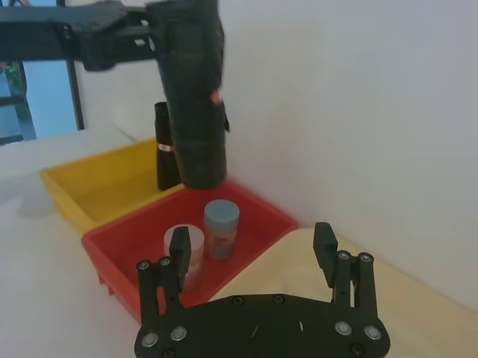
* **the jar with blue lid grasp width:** 4 cm
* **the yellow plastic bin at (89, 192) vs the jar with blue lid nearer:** the jar with blue lid
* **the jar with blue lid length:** 9 cm
